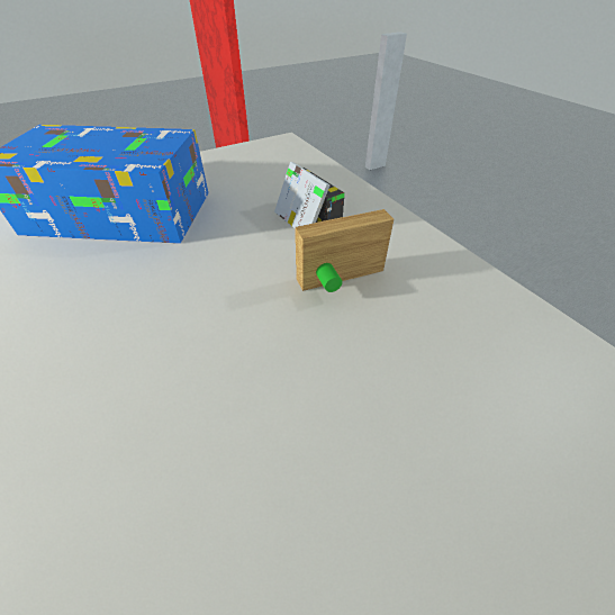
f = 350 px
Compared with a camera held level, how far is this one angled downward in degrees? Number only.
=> 45
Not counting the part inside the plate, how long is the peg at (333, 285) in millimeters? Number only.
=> 29
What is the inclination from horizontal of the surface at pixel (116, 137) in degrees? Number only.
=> 0
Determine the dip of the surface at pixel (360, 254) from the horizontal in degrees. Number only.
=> 90
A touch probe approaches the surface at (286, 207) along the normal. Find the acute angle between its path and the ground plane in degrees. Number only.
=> 25
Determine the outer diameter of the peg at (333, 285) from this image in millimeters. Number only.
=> 23
